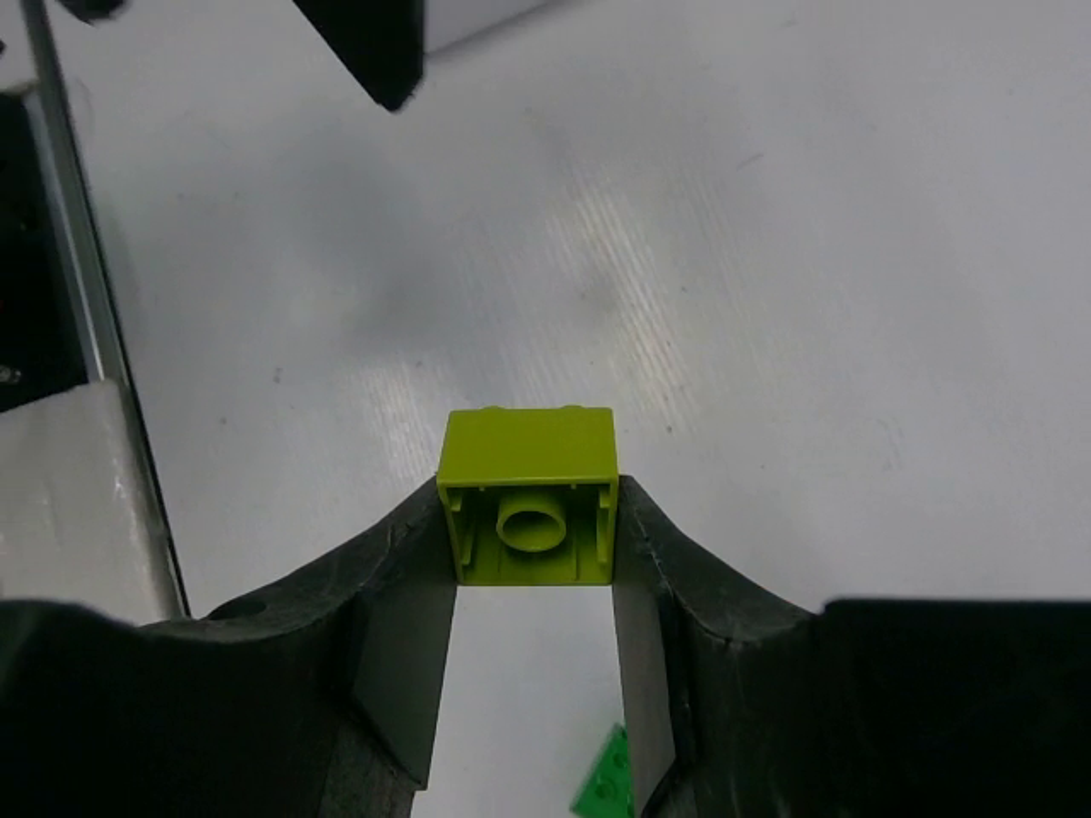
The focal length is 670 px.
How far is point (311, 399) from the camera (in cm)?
37.7
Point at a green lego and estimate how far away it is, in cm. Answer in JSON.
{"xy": [529, 476], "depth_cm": 11.7}
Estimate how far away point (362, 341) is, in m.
0.38
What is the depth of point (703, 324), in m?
0.36
